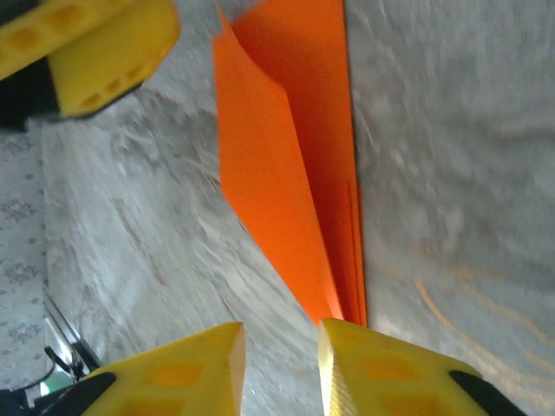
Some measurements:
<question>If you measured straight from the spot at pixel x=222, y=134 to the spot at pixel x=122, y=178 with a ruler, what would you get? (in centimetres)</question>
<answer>It comes to 16.4cm.</answer>
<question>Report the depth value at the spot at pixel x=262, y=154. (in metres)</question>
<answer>0.185m.</answer>
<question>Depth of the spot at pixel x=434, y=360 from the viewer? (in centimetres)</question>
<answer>I'd estimate 6.7cm.</answer>
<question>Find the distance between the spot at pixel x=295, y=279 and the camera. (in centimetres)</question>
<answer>17.5cm, roughly.</answer>
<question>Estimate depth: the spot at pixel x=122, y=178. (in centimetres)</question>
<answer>Roughly 32.4cm from the viewpoint.</answer>
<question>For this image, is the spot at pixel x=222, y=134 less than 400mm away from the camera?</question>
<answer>yes</answer>
